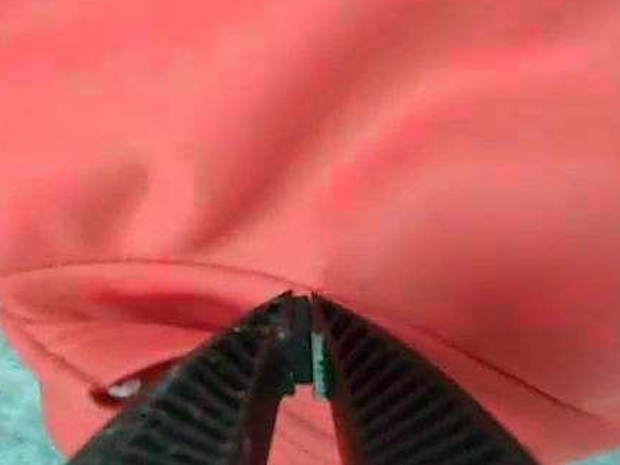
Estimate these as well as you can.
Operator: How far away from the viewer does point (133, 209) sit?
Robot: 5.6 inches
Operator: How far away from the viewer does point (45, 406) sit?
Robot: 6.4 inches
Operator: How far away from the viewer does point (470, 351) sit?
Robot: 5.9 inches
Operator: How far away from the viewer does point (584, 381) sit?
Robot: 5.9 inches
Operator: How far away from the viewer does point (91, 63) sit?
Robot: 5.3 inches
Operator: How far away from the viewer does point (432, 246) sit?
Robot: 5.4 inches
